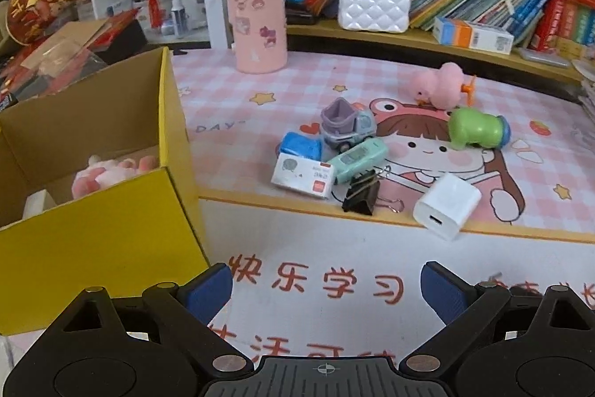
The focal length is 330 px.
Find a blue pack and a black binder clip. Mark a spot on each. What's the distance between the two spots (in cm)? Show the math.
Blue pack: at (301, 145), depth ≈ 32.6 cm
Black binder clip: at (362, 192), depth ≈ 29.6 cm
Difference across the image ≈ 7.3 cm
Depth difference = 32.6 - 29.6 = 3.0 cm
Total distance = √(difference across the image² + depth difference²) = √(7.3² + 3.0²) = 7.9 cm
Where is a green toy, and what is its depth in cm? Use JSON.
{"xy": [477, 128], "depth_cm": 34.8}
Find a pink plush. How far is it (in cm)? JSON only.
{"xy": [442, 87], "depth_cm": 40.2}
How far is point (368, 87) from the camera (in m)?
0.470
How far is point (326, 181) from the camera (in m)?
0.295
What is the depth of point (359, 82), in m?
0.481
